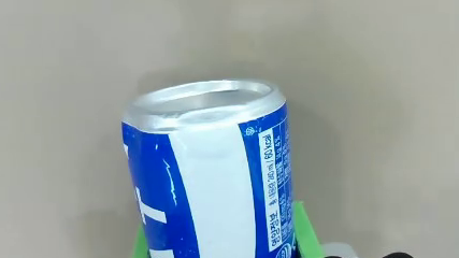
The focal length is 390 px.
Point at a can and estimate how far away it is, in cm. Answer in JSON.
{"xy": [208, 143], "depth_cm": 9.8}
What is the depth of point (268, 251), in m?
0.106
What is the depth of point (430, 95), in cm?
15.7
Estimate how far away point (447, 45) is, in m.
0.153
